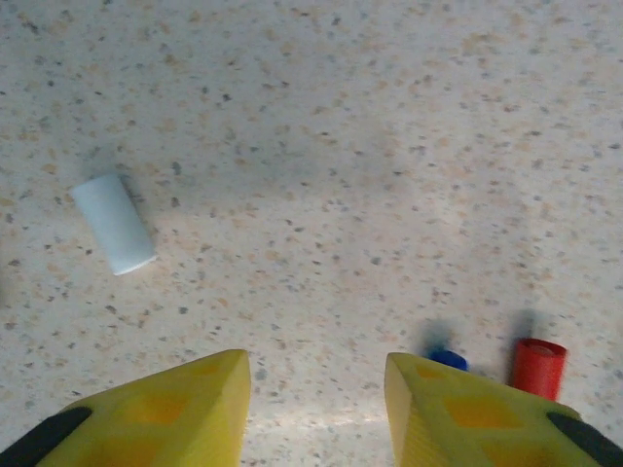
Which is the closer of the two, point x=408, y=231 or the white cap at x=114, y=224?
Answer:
The white cap at x=114, y=224, it seems.
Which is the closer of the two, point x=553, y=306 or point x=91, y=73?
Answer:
Point x=91, y=73, it seems.
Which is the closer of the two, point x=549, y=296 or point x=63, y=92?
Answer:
Point x=63, y=92, it seems.
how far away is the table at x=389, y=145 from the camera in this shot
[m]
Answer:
Somewhere near 0.137 meters.
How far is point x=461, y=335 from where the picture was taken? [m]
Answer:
About 0.152 meters from the camera.
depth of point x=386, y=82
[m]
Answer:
Maybe 0.133 meters.
